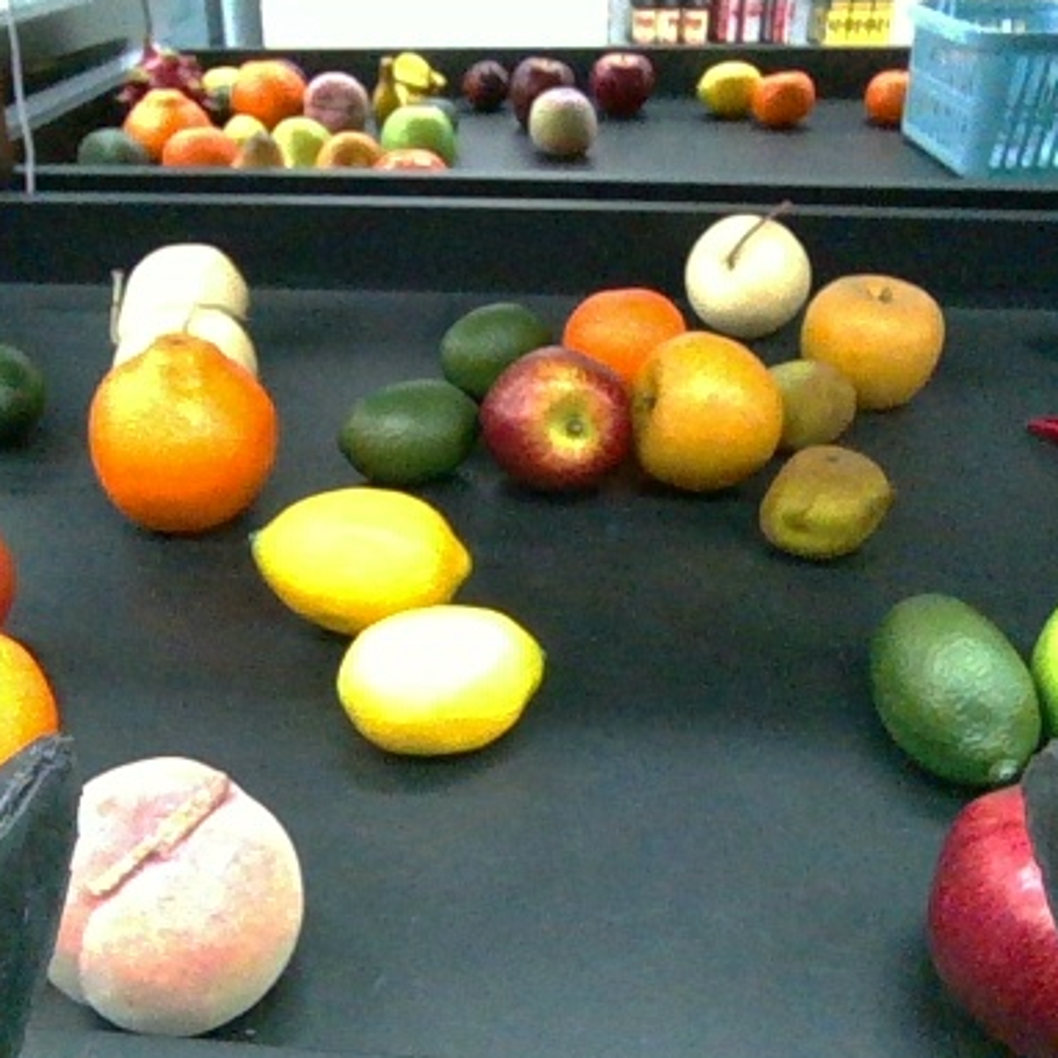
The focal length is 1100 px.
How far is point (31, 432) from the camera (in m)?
0.70
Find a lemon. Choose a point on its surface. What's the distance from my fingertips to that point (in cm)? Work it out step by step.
Where the fingertips would meet: at (540, 780), depth ≈ 10.0 cm
Lemon: at (440, 680), depth ≈ 43.7 cm
Forward = object depth - fingertip depth = 43.7 - 10.0 = 33.7 cm
Right of the fingertips ≈ -1.3 cm
Down from the fingertips ≈ 3.6 cm
Total distance = √(forward² + right² + down²) = √(33.7² + (-1.3)² + 3.6²) = 33.9 cm
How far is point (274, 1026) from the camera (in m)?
0.34
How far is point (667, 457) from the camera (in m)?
0.62
